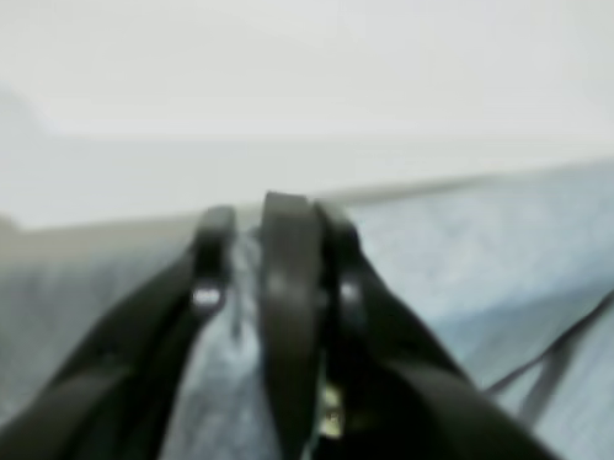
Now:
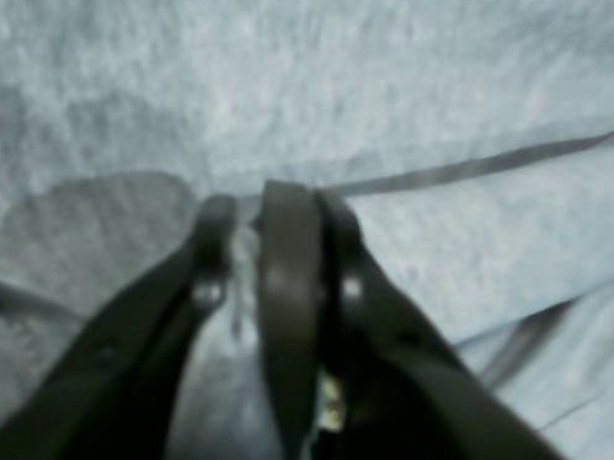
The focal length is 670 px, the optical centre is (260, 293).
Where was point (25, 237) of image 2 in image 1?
out of view
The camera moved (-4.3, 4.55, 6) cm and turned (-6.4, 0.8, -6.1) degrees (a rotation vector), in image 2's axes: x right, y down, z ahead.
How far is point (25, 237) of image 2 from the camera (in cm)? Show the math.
In image 1: out of view, so can't triangulate
Estimated depth ≈ 13.1 cm
